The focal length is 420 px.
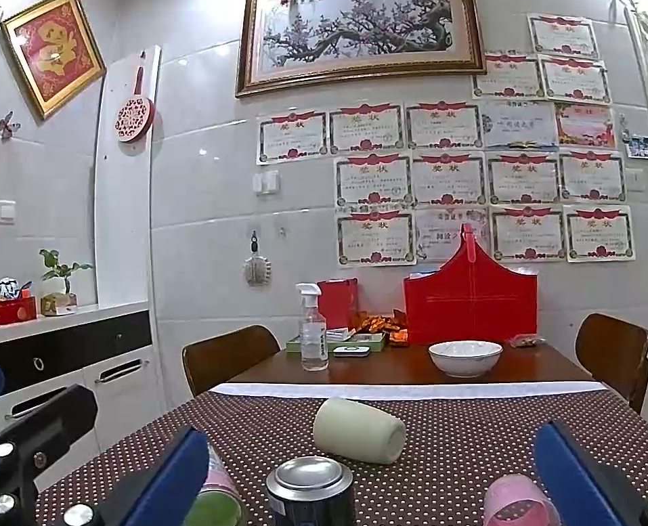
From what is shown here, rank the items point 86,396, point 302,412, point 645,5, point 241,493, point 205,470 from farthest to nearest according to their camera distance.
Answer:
point 645,5 > point 302,412 > point 241,493 > point 86,396 > point 205,470

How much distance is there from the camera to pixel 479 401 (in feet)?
2.220

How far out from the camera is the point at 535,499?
0.265 meters

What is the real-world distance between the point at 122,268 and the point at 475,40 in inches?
67.69

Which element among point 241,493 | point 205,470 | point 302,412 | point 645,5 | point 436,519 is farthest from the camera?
point 645,5

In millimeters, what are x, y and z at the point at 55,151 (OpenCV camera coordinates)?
(-1190, -518, 1530)

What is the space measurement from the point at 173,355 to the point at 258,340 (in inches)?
24.53

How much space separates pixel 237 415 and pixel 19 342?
0.846 meters

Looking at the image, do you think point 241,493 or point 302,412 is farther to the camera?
point 302,412

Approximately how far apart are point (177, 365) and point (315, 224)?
2.751 ft

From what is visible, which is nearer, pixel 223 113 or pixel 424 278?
pixel 424 278

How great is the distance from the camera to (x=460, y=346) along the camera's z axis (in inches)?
36.98

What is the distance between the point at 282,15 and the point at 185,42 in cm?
47.8

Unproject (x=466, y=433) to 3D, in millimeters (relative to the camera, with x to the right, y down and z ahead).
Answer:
(205, 245, 545)

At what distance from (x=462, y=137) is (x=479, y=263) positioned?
49.5cm

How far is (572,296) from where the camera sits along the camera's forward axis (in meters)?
1.270

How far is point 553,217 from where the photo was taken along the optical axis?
129.1cm

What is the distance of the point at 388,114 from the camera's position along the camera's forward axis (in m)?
1.441

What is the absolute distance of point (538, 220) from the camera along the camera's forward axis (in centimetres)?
130.6

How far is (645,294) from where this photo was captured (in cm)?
118.9

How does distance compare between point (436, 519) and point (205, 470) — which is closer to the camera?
point (205, 470)

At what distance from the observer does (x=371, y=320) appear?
1365mm

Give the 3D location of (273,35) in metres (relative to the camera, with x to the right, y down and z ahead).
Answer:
(-0.230, -0.948, 1.551)
